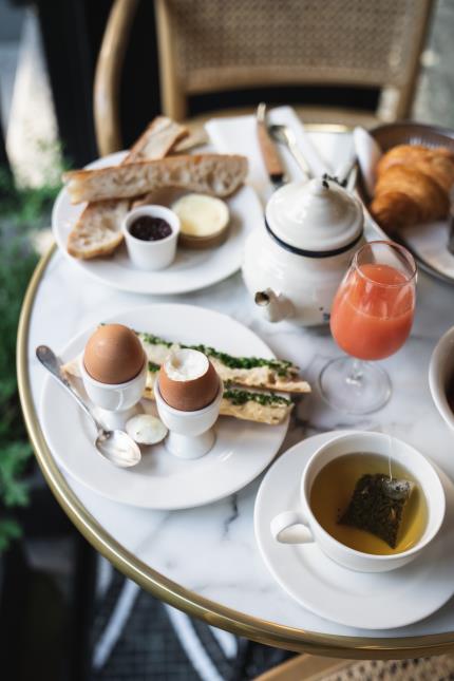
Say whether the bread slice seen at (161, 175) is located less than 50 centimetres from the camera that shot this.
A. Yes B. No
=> B.
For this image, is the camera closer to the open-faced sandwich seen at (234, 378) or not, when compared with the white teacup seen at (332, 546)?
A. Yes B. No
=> B.
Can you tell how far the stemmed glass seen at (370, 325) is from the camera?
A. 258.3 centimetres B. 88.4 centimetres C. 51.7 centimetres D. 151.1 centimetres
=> B.
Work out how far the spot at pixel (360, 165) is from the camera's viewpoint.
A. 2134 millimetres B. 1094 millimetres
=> B.
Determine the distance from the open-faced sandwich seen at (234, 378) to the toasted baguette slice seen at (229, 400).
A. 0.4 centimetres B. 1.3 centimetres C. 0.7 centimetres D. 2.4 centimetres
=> D.
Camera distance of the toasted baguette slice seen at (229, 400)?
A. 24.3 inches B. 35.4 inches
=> B.
